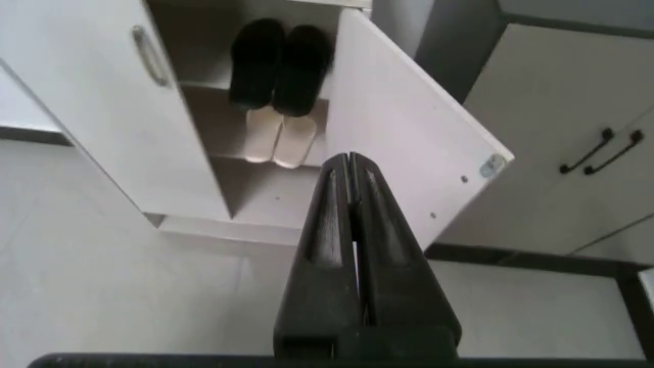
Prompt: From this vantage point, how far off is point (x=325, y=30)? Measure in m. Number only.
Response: 0.657

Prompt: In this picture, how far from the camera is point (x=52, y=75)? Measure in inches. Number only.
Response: 22.5

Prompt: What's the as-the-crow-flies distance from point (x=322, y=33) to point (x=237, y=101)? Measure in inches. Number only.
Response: 8.6

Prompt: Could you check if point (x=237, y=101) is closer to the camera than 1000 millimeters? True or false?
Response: True

